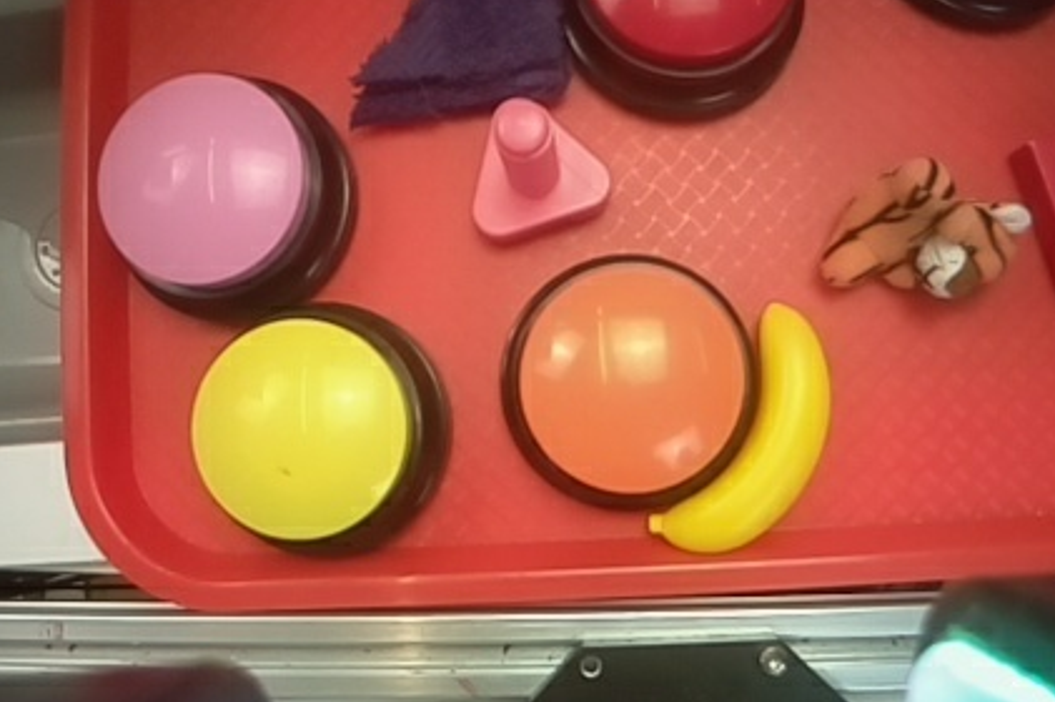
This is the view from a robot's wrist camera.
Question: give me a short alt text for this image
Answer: Colorful dome buttons and small toys on a red tray, seen from above.

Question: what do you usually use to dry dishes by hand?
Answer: A dish towel

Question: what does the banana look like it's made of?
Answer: Smooth plastic

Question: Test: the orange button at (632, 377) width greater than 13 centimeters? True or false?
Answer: false

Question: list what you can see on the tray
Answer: Several dome push buttons, a toy banana, a small tiger-striped plush, a pink triangular piece with a knob, and a dark purple cloth.

